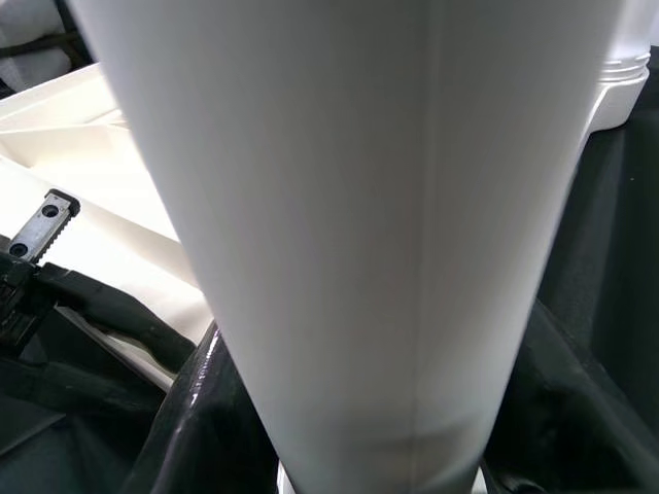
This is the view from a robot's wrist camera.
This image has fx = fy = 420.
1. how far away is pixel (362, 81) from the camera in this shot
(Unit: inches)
1.5
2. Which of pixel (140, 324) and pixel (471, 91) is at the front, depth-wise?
pixel (471, 91)
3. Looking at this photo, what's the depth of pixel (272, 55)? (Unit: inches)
1.4
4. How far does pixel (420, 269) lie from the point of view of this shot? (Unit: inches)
1.9
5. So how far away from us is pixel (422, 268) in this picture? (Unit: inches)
1.9
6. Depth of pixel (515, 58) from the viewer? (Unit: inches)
1.5
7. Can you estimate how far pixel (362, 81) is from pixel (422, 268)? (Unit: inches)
0.9
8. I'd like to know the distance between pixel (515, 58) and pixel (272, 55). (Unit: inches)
0.9
